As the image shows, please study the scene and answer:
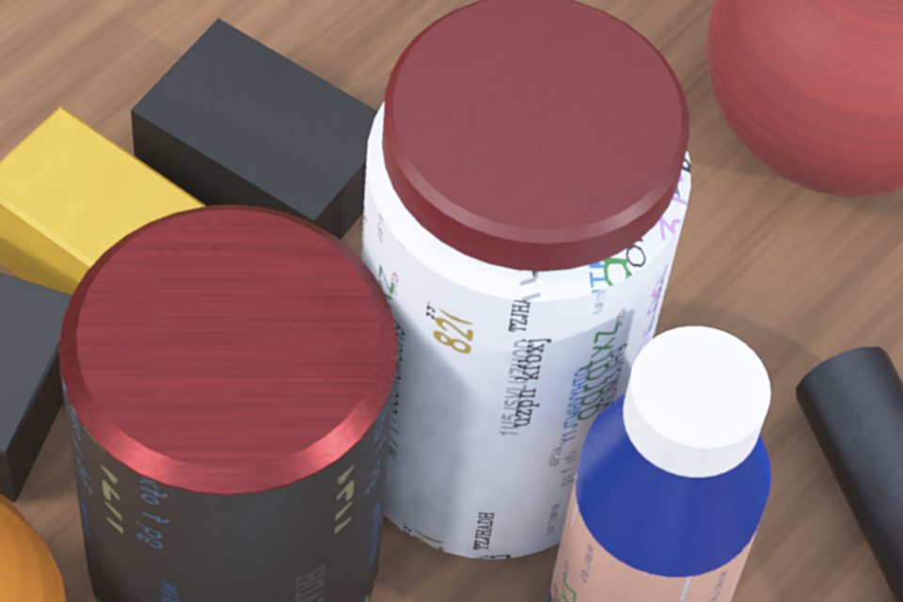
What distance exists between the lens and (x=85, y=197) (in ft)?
2.115

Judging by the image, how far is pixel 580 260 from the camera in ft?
1.701

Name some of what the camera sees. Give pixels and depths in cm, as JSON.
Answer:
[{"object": "jar", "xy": [517, 256], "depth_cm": 51.5}, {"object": "can", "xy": [229, 411], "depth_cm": 52.8}]

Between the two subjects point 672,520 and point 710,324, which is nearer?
point 672,520

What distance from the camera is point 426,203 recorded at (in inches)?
20.30

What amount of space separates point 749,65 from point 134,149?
0.562ft

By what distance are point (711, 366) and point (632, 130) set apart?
0.054 m

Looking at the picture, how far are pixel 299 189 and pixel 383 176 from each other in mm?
129

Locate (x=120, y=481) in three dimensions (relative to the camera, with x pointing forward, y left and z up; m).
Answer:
(0.533, 0.071, -0.039)

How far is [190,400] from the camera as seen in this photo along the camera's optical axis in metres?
0.529

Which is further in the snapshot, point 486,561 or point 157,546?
point 486,561

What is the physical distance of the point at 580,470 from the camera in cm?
55.7

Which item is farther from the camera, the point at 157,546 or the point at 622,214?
the point at 157,546

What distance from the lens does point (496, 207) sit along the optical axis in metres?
0.512

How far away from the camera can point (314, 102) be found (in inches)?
26.68

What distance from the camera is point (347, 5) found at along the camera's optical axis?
729mm

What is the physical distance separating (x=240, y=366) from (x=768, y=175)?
225mm

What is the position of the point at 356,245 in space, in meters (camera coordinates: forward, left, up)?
(0.684, 0.026, 0.016)
